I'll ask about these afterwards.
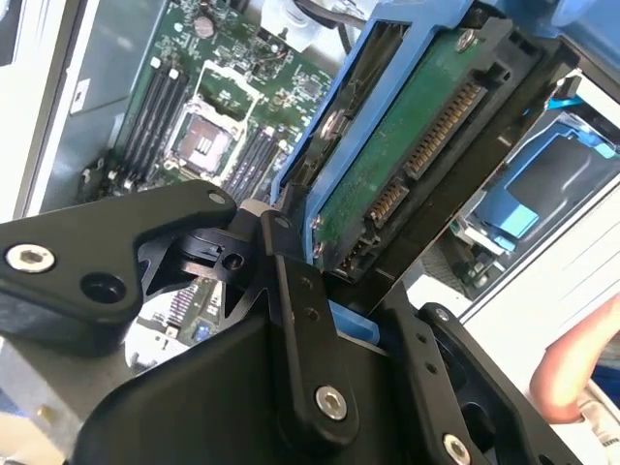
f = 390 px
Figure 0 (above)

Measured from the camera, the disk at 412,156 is 10 cm away.
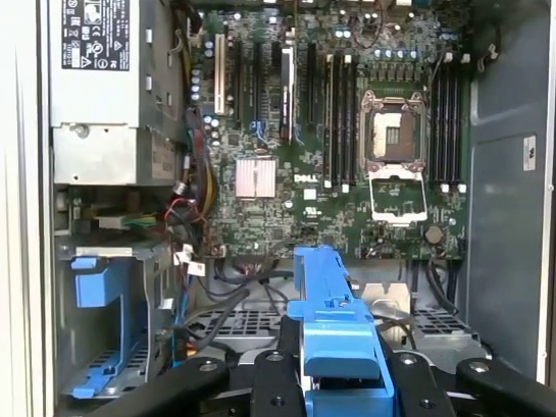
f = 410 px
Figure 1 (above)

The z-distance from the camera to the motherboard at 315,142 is 47 cm.
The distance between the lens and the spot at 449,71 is 47 cm.
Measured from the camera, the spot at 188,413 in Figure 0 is 6 cm away.
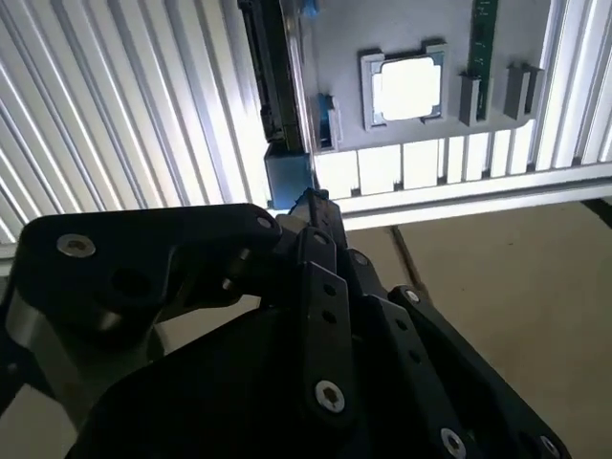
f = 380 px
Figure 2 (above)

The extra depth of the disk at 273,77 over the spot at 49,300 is 9 cm.
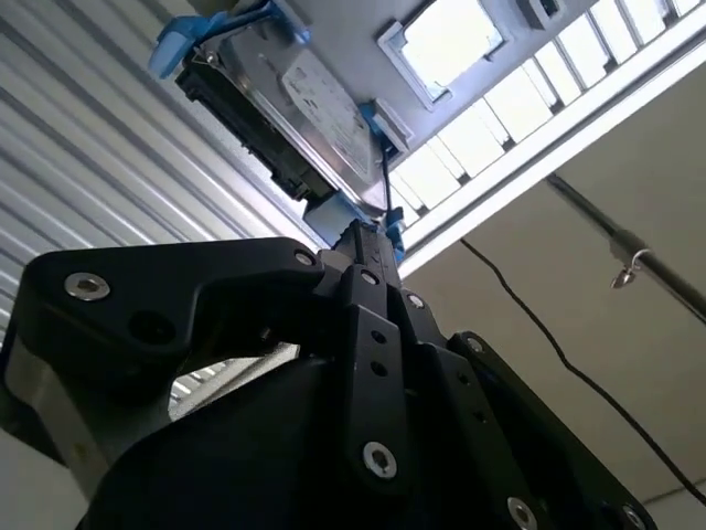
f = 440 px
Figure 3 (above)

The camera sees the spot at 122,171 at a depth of 33 cm.
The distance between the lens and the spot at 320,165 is 17 cm.
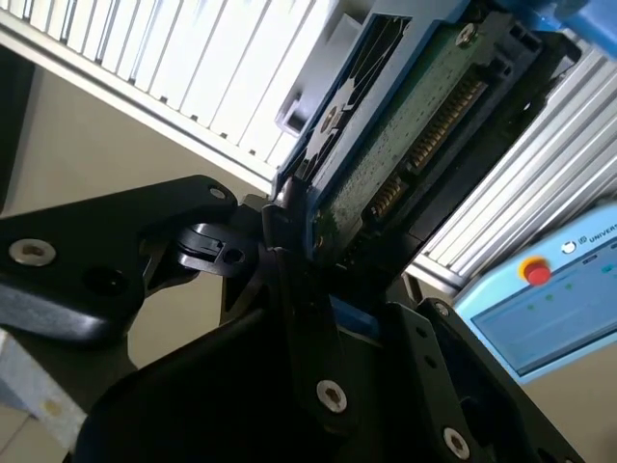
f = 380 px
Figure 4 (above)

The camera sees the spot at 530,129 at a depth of 44 cm.
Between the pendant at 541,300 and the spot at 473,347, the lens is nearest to the spot at 473,347.
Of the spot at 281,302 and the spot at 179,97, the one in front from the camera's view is the spot at 281,302.
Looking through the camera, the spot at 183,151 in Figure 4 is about 135 cm away.
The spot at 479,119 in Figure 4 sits 9 cm from the camera.
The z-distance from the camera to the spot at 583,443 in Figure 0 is 80 cm.
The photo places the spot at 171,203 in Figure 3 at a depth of 35 cm.
